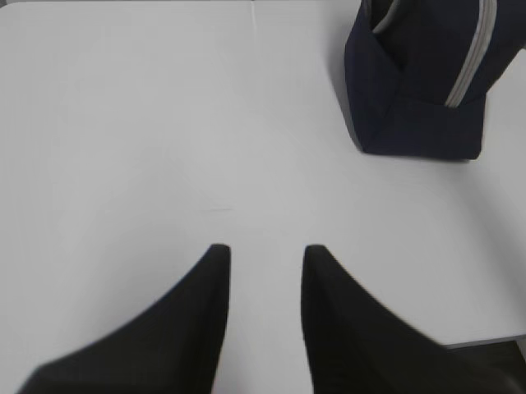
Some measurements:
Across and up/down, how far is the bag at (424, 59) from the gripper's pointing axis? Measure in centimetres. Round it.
Right: 15 cm, then up: 4 cm.
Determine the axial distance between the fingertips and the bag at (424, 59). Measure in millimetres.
299 mm.
